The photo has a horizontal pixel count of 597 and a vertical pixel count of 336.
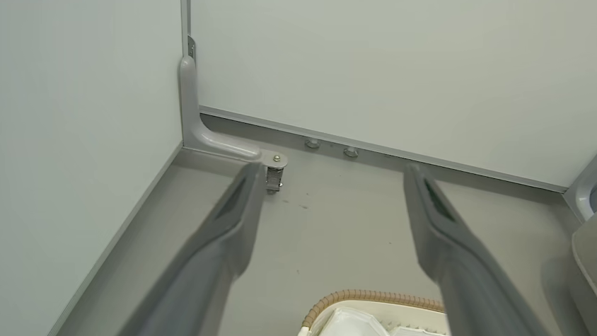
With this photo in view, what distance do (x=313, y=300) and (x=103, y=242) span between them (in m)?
0.325

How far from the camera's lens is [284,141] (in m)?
0.879

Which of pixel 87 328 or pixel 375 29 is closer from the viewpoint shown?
pixel 87 328

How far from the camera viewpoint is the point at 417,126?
749 millimetres

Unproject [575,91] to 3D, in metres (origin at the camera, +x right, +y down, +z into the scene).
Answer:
(0.573, -0.158, 0.650)

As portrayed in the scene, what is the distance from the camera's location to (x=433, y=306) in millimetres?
429

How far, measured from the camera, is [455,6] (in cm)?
58.4

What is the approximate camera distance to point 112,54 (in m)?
0.396

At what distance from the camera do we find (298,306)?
22.12 inches

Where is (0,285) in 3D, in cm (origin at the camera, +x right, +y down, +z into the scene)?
(-26.4, 10.4, 31.4)

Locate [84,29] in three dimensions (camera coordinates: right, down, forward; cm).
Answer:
(-20.9, -13.6, 34.0)

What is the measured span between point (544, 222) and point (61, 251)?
38.14 inches

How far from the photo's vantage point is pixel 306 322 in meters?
0.390

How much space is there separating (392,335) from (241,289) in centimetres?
24.7

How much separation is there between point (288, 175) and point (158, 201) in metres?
0.276

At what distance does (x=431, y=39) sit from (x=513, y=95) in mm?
223

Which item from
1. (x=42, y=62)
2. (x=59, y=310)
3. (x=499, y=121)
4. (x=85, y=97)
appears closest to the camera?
(x=42, y=62)

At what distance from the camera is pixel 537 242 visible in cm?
75.1

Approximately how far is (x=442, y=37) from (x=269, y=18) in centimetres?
33.0

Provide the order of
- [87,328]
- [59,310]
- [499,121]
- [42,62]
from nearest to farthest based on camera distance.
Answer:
[42,62]
[59,310]
[87,328]
[499,121]

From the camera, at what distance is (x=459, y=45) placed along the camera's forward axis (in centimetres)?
62.7

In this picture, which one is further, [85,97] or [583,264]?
[583,264]

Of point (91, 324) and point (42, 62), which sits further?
point (91, 324)
